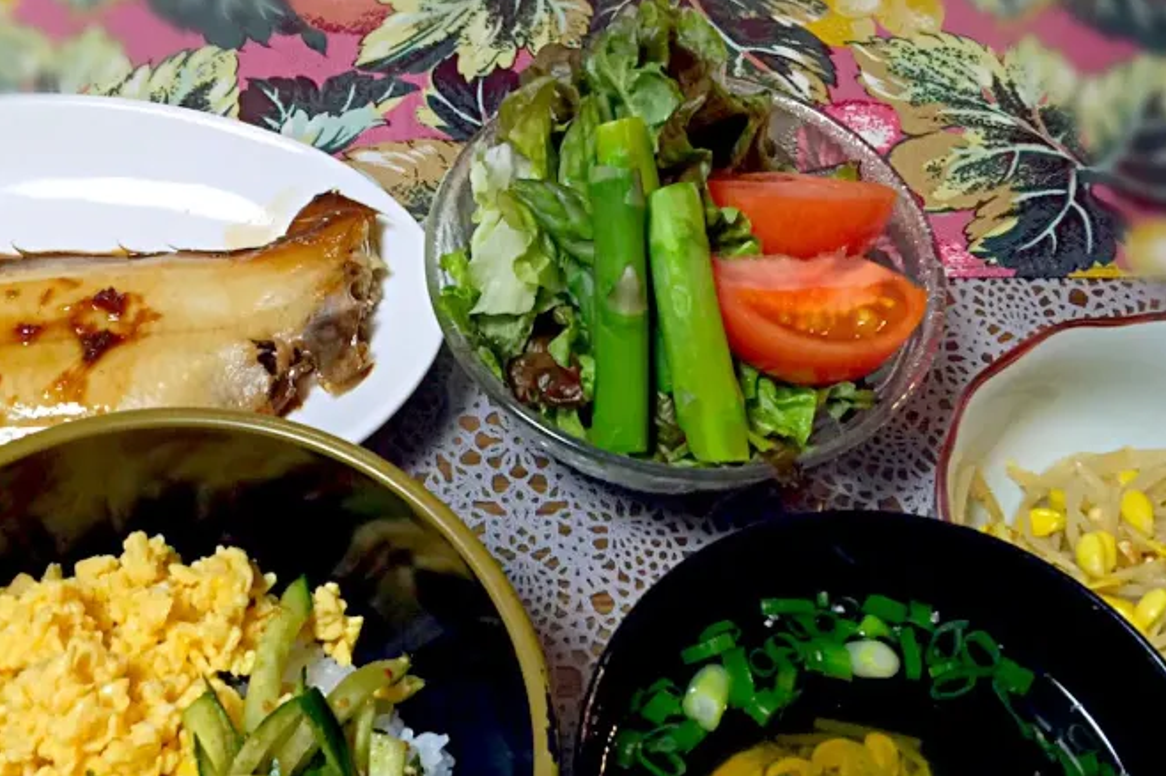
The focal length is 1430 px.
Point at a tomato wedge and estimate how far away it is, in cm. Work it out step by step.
Position in the image: (816, 316)
Opposite edges: (720, 307), (920, 321)
Size in pixels = sqrt((920 - 720)^2 + (321 - 307)^2) = 200 px
Real size ≈ 4.4 cm
Depth = focal length * real size / size in pixels = 1430 * 4.4 / 200 = 31.5 cm
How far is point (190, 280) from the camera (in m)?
0.349
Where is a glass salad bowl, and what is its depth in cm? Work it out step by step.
Position in the image: (830, 433)
Opposite edges: (447, 344), (947, 284)
Size in pixels = sqrt((947 - 447)^2 + (344 - 284)^2) = 504 px
Real size ≈ 11.5 cm
Depth = focal length * real size / size in pixels = 1430 * 11.5 / 504 = 32.6 cm
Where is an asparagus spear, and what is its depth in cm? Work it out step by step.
Position in the image: (621, 309)
Opposite edges: (617, 167), (624, 450)
Size in pixels = sqrt((624 - 617)^2 + (450 - 167)^2) = 283 px
Real size ≈ 6.1 cm
Depth = focal length * real size / size in pixels = 1430 * 6.1 / 283 = 30.8 cm
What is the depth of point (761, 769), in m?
0.284
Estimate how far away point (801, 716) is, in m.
0.292
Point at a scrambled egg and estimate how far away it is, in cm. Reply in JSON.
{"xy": [68, 697], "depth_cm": 27.0}
